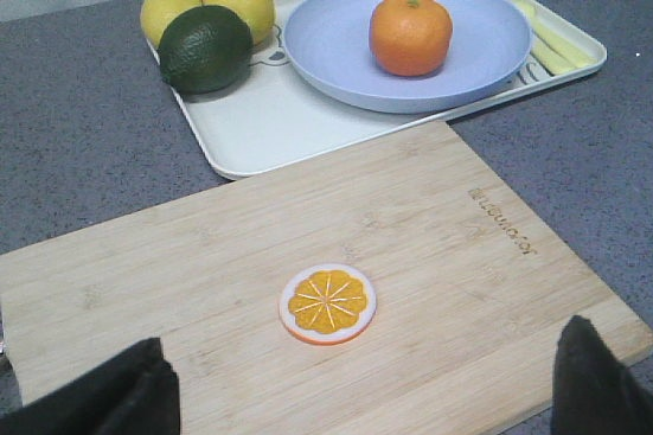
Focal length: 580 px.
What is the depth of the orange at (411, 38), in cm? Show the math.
Real span ~ 6.8 cm
Opposite edges: (370, 38), (449, 38)
Span in the image = 449 - 370 = 79 px
Depth = focal length * real span / span in the image = 580 * 6.8 / 79 = 49.9 cm
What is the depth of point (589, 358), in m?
0.095
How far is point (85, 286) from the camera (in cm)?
35.5
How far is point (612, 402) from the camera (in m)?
0.087
